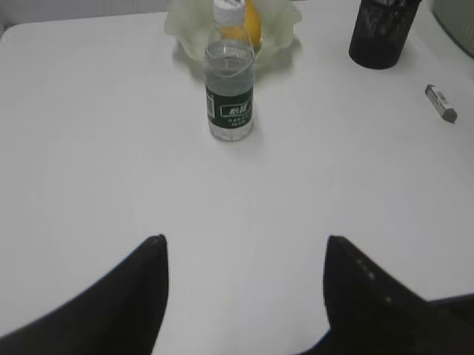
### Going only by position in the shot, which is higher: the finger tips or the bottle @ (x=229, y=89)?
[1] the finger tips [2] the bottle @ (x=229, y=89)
2

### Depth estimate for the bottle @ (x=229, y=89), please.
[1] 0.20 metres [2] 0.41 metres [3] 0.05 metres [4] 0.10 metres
2

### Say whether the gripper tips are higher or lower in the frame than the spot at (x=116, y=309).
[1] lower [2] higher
2

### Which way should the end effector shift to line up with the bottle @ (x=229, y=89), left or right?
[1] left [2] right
1

